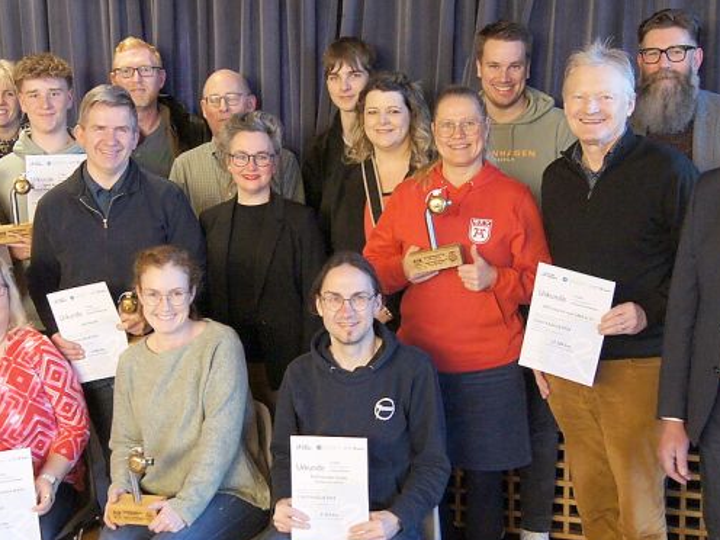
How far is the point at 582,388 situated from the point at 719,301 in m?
0.61

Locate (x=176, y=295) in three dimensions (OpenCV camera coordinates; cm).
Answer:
(-53, 7, 313)

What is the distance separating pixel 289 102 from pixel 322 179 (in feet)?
1.75

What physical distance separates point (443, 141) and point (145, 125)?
1.61 m

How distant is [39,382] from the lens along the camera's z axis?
3267 mm

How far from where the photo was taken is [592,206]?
9.97 feet

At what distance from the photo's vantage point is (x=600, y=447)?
3.23 meters

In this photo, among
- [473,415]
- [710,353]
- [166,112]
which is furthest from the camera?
[166,112]

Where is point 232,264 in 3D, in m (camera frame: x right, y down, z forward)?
(-0.42, -0.02, 3.60)

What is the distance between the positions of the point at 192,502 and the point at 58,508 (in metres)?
0.50

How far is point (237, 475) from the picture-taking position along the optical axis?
127 inches

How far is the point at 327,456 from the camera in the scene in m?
2.89

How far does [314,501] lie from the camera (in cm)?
291

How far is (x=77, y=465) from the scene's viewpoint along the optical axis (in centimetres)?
342

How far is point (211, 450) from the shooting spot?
3.11m

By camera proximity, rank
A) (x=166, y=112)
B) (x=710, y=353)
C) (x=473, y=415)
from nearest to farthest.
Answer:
(x=710, y=353), (x=473, y=415), (x=166, y=112)

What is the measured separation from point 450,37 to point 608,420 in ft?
5.63

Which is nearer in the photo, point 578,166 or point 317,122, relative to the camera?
point 578,166

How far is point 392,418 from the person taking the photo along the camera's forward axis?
9.86 ft

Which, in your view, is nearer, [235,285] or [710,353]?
[710,353]

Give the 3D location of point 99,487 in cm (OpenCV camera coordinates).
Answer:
(-87, 73, 361)

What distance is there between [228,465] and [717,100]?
6.43 feet
